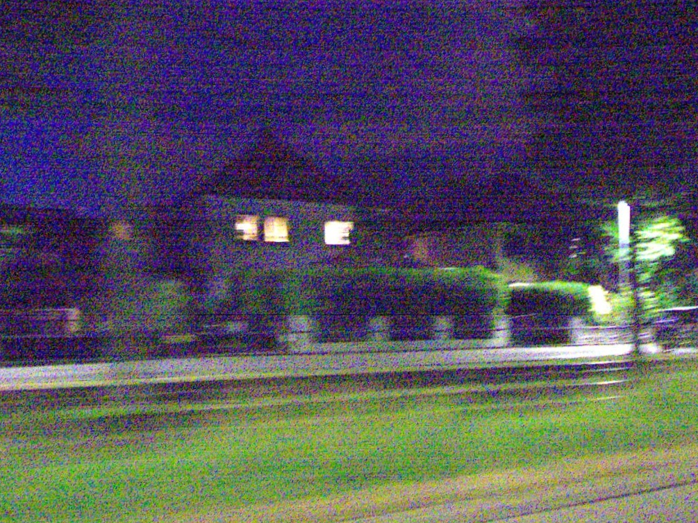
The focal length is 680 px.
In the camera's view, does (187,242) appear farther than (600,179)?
Yes

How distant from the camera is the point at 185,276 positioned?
31.2m

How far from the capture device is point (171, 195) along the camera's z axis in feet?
109

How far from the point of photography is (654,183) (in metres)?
21.5

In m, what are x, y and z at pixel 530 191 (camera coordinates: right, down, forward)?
(10.18, -3.76, 38.09)

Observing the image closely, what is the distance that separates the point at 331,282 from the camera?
22778mm

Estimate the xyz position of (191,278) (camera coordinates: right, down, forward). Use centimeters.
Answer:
(-714, 76, 3133)

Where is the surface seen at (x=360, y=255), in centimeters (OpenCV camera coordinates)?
(41, -19, 2480)

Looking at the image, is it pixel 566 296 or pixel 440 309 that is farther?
pixel 566 296

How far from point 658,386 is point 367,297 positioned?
1664cm

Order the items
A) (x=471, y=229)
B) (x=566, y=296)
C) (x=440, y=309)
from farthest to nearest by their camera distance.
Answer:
(x=471, y=229)
(x=566, y=296)
(x=440, y=309)

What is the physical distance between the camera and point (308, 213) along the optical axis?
1343 inches

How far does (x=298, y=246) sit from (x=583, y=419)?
27.8 meters

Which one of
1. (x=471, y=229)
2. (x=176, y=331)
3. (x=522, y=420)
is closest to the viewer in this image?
(x=522, y=420)

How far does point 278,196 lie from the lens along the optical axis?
108 ft

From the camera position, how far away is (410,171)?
51.0 meters

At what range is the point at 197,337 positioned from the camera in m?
22.8

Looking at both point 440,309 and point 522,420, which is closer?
point 522,420

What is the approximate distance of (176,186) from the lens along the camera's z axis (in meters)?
34.0

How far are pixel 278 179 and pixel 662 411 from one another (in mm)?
28721

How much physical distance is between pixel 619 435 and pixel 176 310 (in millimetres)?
17961

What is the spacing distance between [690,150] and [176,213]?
23507mm

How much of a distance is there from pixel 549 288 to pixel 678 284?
10733mm
